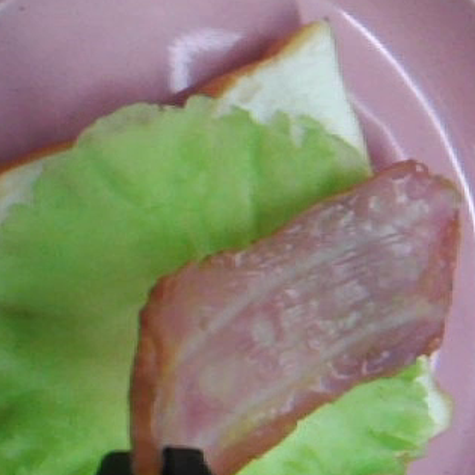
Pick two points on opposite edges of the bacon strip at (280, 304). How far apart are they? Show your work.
Real size ~ 3.6 cm
Edge pixels: (251, 246), (328, 400)
Size in pixels = sqrt((328 - 251)**2 + (400 - 246)**2) = 172 px
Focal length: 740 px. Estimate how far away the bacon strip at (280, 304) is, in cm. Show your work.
Depth = focal length * real size / size in pixels = 740 * 3.6 / 172 = 15.5 cm
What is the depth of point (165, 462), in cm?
11.1
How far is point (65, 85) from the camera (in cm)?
17.1
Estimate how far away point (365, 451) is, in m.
0.19
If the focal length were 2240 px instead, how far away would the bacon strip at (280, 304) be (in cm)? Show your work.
Depth = focal length * real size / size in pixels = 2240 * 3.6 / 172 = 46.9 cm
